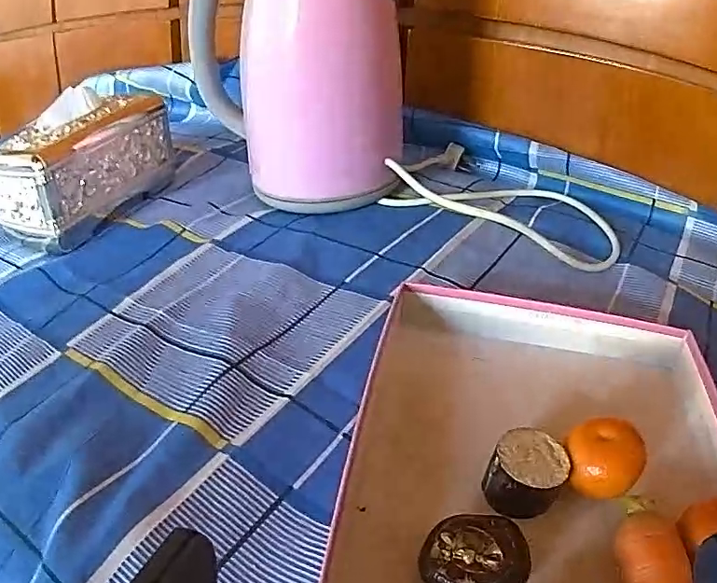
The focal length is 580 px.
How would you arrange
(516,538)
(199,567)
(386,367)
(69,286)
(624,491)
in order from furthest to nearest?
(69,286)
(386,367)
(624,491)
(516,538)
(199,567)

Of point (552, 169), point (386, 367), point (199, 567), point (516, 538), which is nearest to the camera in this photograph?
point (199, 567)

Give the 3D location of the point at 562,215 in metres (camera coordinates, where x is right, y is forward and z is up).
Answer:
(0.182, 0.495, 0.072)

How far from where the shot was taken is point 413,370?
321 millimetres

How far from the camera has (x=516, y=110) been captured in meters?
0.57

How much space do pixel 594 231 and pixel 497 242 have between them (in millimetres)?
93

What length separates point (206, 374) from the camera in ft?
1.07

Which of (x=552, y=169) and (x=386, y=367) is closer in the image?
(x=386, y=367)

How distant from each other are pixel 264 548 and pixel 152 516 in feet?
0.18

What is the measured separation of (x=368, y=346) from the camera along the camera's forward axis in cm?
34.6

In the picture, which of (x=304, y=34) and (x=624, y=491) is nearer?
(x=624, y=491)

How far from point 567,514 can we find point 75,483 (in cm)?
24.2

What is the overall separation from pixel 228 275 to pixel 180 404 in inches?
5.41

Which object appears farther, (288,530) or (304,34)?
(304,34)

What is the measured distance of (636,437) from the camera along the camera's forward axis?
237mm

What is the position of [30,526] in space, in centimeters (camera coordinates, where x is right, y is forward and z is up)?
(-16.9, 23.4, -10.7)

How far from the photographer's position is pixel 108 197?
19.95 inches

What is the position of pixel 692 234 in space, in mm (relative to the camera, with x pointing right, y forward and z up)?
(328, 500, 65)

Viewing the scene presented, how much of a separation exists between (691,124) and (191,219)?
0.48 m

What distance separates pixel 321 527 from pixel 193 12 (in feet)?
1.46

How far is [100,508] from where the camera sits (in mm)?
240

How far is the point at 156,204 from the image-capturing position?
53.8 cm

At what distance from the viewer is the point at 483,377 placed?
320 mm
